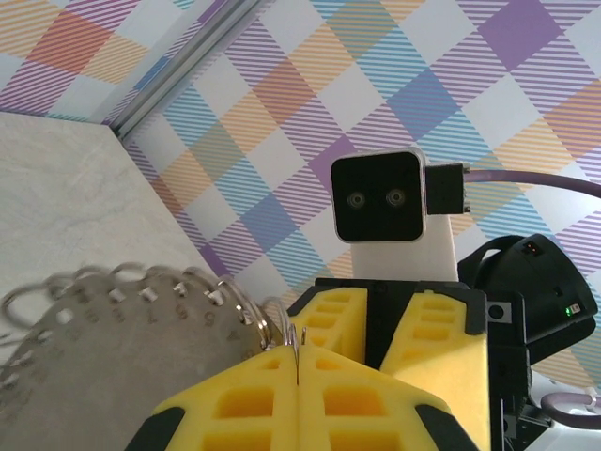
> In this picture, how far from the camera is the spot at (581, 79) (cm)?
~56.4cm
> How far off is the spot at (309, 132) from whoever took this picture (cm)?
~68.2cm
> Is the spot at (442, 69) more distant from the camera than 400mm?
yep
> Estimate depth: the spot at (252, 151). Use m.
~0.714m
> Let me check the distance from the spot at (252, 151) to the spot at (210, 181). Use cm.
~10.7cm
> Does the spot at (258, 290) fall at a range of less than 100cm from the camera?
yep
